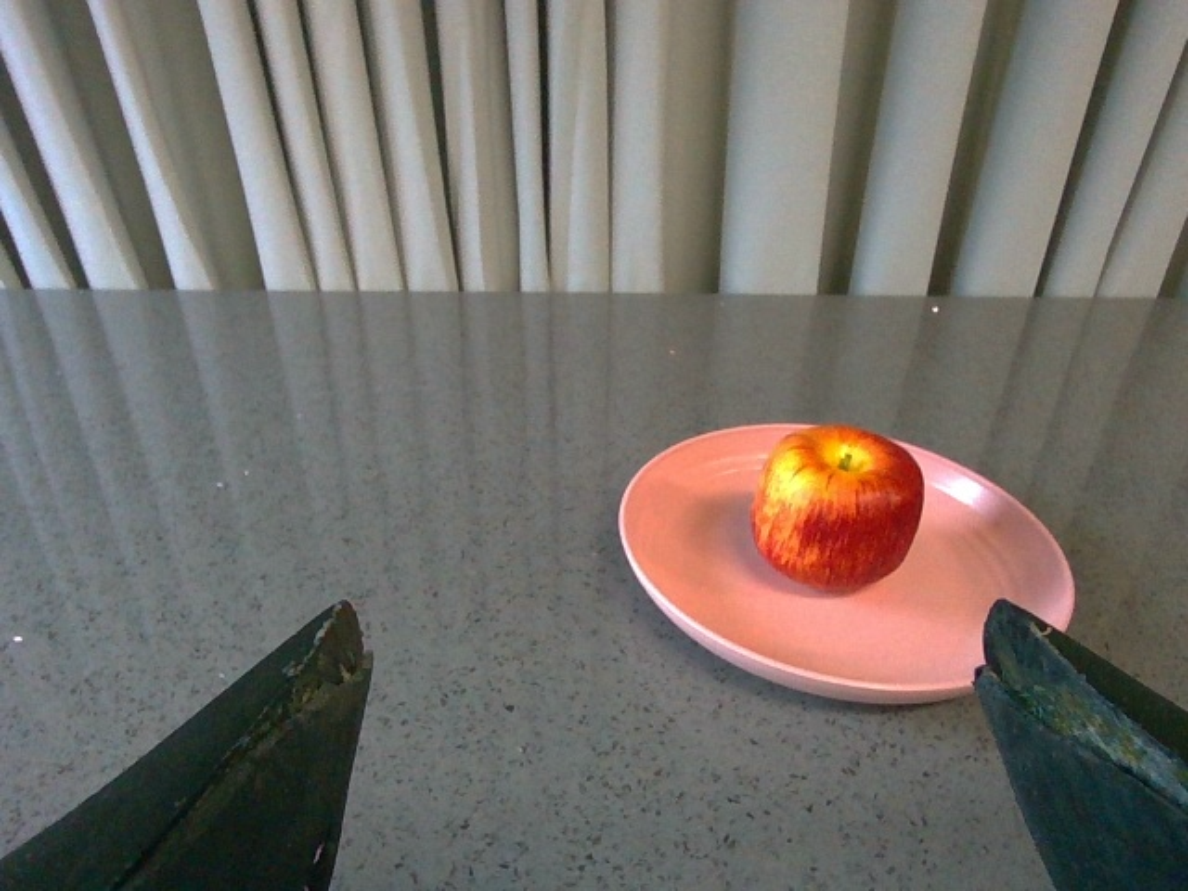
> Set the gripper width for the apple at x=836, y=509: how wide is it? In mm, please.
67 millimeters
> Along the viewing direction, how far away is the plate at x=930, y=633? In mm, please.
306 millimeters
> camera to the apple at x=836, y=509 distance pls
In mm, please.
294 millimeters
